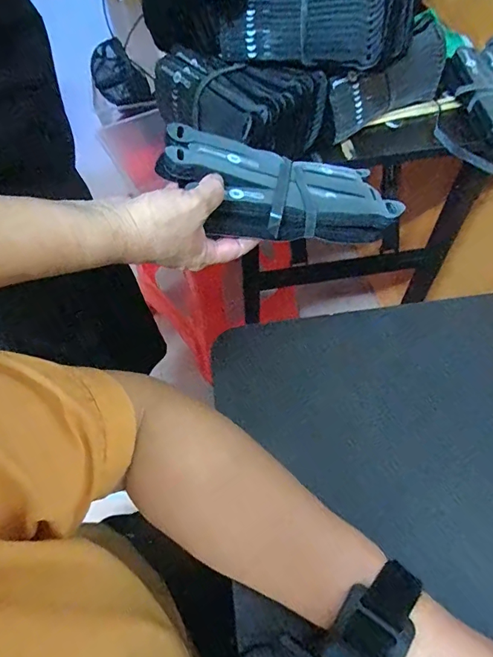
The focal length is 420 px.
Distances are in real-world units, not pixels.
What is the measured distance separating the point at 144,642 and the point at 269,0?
60.5cm

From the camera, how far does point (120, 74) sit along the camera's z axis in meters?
1.178

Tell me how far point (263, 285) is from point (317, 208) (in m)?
0.365

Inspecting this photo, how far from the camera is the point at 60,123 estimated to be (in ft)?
1.438

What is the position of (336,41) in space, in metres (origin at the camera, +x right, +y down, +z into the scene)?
(0.099, -0.316, 0.462)

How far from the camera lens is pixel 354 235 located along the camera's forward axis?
40.4 centimetres

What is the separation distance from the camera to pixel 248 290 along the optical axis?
0.744 m

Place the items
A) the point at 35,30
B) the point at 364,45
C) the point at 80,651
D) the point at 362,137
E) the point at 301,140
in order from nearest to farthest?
1. the point at 80,651
2. the point at 35,30
3. the point at 364,45
4. the point at 301,140
5. the point at 362,137

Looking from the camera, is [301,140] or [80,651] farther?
[301,140]

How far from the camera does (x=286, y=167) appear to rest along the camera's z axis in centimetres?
41.0

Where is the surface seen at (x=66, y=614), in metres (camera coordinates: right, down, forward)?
(-0.088, 0.140, 0.205)

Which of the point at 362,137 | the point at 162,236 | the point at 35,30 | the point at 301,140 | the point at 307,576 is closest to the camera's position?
the point at 307,576

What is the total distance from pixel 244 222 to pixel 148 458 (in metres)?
0.213

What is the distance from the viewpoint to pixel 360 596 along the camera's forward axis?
0.732ft

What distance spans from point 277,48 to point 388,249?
0.375 meters

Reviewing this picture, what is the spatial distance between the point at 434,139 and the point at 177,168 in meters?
0.386

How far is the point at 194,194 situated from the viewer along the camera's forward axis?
0.320m

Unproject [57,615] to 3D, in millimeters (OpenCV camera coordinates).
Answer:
(-90, 136, 199)

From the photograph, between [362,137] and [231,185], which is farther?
[362,137]

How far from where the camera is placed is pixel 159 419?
28.6cm

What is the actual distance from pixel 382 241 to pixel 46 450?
25.54 inches

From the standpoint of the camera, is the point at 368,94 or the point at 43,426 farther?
the point at 368,94

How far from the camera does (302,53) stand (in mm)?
483
